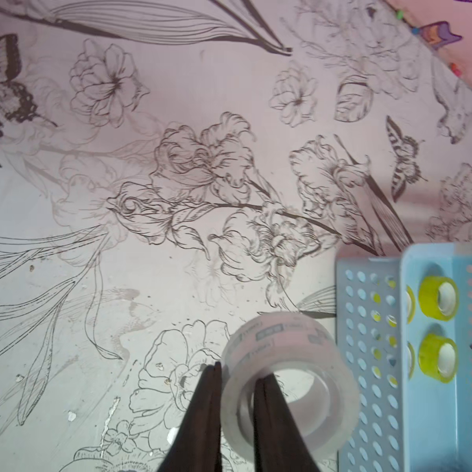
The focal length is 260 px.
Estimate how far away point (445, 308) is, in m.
0.319
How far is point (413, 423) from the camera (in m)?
0.312
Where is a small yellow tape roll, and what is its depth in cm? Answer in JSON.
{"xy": [439, 292], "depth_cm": 33.1}
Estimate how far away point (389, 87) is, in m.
0.323
